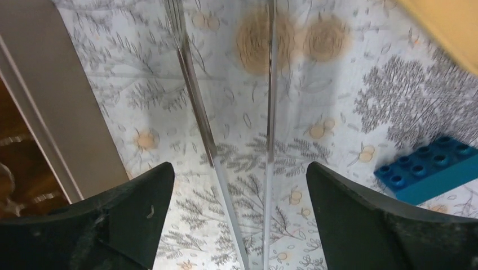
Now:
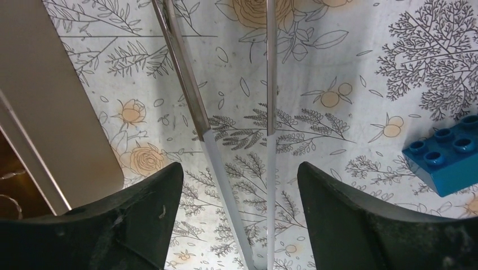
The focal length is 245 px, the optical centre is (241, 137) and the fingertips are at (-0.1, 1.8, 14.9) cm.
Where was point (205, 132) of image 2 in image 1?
[213, 155]
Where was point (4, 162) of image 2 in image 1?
[32, 185]
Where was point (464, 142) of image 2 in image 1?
[419, 167]
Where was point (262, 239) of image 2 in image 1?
[257, 249]
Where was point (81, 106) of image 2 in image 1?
[100, 133]
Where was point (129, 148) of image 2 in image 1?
[142, 170]
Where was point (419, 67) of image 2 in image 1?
[385, 109]
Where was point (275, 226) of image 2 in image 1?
[270, 236]
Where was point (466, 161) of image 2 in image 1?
[421, 183]
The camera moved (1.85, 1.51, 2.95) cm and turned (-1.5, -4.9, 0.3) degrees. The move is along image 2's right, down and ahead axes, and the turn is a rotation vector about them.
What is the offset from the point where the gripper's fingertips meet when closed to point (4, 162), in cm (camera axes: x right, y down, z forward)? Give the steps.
In image 1: (32, 185)
Lens distortion: small
With the camera's turn undone = (32, 185) rotated by (1.5, 4.9, -0.3) degrees = (67, 176)
Shift in x = 67 - 4 = 63 px
Pixels from centre = 67 - 241 = -174 px
Depth = (focal length * move right - pixels from centre * move ahead) / shift = (245 * 1.85 - (-174) * 2.95) / 63 = (453.25 - (-513.3)) / 63 = 966.55 / 63 = 15.3 cm
Right of the camera: about -15.0 cm
Down from the camera: about 1.6 cm
From the fingertips = (right, down, depth) - fingertips = (-15.0, 1.6, 15.3) - (-0.1, 1.8, 14.9) = (-14.9, -0.2, 0.4) cm
Between the fingers? no
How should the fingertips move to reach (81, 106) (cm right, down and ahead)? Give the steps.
In image 1: (100, 133)
Lens distortion: small
With the camera's turn undone = (100, 133) rotated by (1.5, 4.9, -0.3) degrees = (127, 128)
Shift in x = 127 - 81 = 46 px
Pixels from centre = 127 - 241 = -114 px
Depth = (focal length * move right - pixels from centre * move ahead) / shift = (245 * 1.85 - (-114) * 2.95) / 46 = (453.25 - (-336.3)) / 46 = 789.55 / 46 = 17.2 cm
Right of the camera: about -11.4 cm
Down from the camera: about -2.3 cm
From the fingertips = (right, down, depth) - fingertips = (-11.4, -2.3, 17.2) - (-0.1, 1.8, 14.9) = (-11.3, -4.1, 2.3) cm
Between the fingers? no
